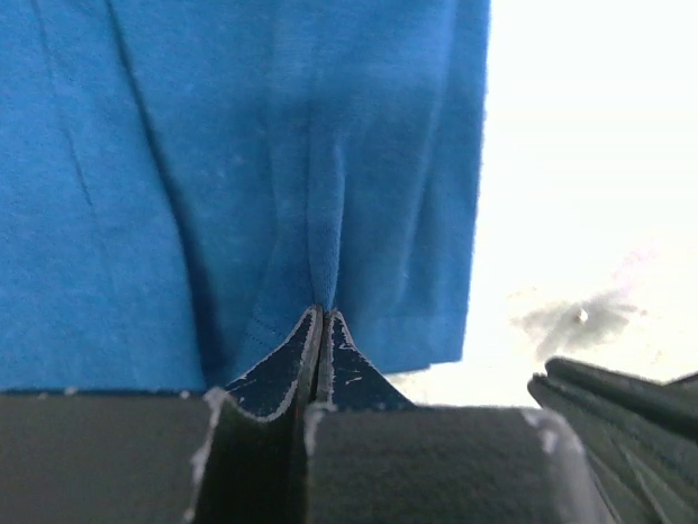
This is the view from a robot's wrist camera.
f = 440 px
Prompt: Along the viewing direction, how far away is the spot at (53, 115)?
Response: Roughly 12.5 centimeters from the viewpoint.

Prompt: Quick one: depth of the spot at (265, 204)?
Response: The camera is 16.0 centimeters from the spot at (265, 204).

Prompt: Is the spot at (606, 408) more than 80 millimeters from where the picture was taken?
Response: yes

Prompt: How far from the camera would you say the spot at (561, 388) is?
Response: Depth: 17.0 centimeters.

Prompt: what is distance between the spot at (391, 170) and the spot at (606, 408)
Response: That's roughly 11.5 centimeters.

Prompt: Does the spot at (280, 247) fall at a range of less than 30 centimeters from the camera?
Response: yes

